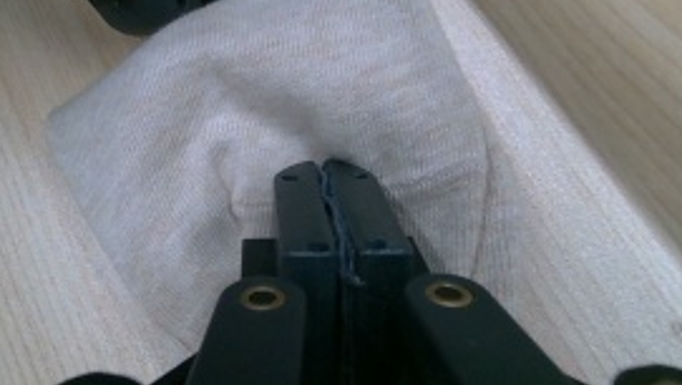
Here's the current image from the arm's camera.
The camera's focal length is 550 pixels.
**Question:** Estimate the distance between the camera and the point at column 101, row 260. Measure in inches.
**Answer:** Somewhere near 5 inches.

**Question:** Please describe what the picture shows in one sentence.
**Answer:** A black gripper with its jaws closed is positioned over a piece of pale fabric lying on a light, wood-grained surface.

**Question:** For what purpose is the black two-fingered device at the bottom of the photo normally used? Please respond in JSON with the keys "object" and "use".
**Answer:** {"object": "robotic gripper", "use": "grasping and holding objects"}

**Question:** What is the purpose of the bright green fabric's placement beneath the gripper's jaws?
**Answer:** The fabric is pale greyish-beige, not bright green.

